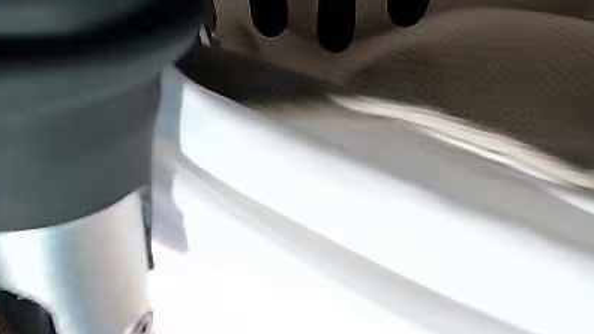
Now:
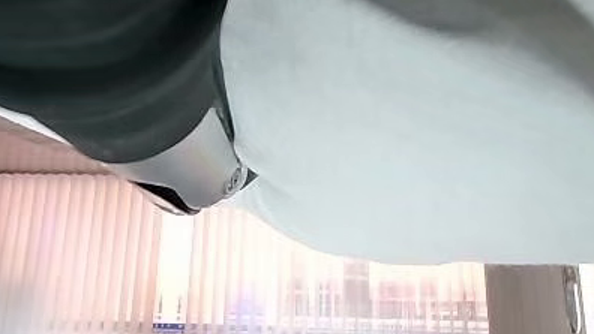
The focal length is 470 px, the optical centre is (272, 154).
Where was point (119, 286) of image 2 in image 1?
out of view
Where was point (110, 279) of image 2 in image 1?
out of view
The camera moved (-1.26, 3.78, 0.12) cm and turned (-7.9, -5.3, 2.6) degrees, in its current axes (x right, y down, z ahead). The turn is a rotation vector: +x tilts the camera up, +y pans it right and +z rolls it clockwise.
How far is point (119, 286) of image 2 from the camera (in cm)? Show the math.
Same point in image 1: out of view, so can't triangulate
Depth by eye ≈ 201.9 cm
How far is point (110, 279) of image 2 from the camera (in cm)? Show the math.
Same point in image 1: out of view, so can't triangulate
Depth by eye ≈ 203.3 cm
